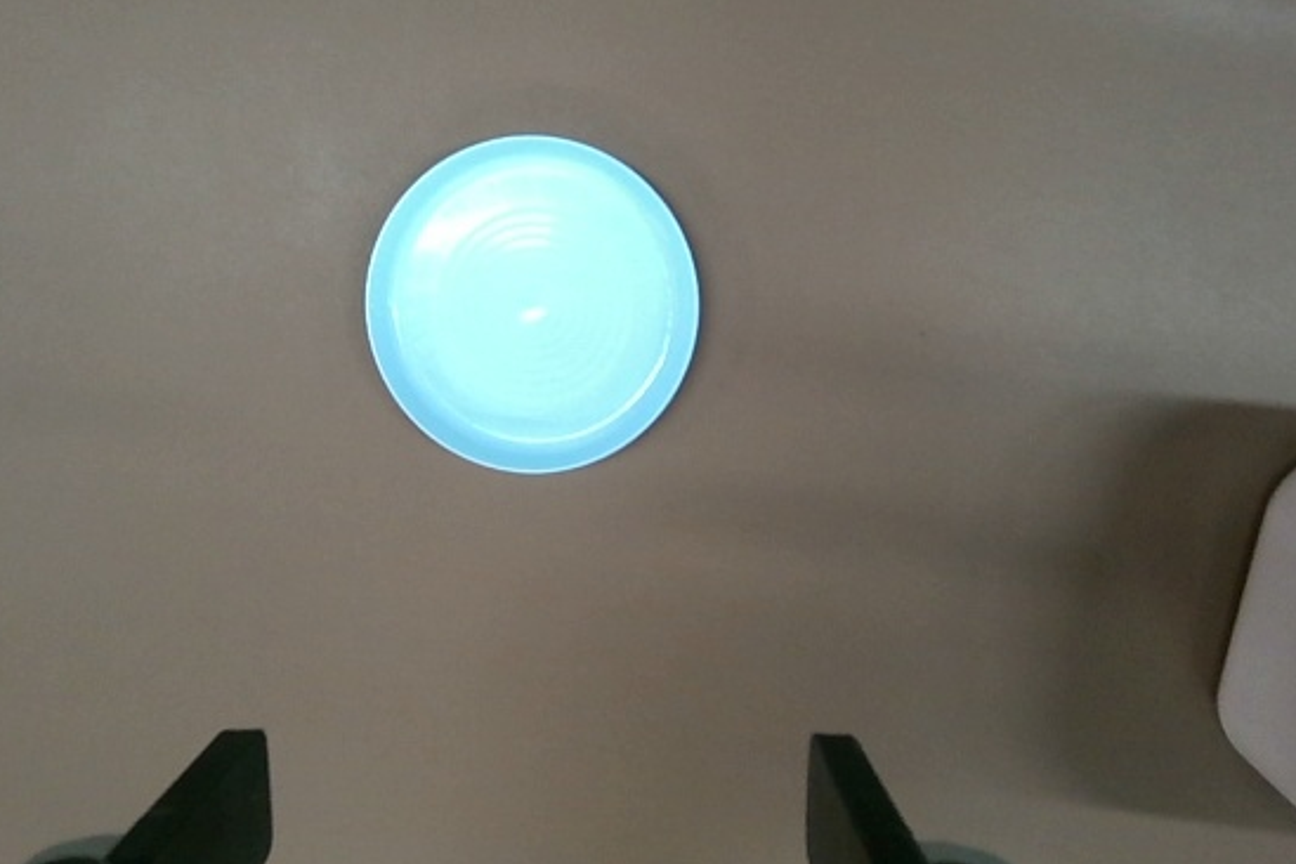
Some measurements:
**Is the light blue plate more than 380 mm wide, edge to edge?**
nope

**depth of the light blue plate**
about 513 mm

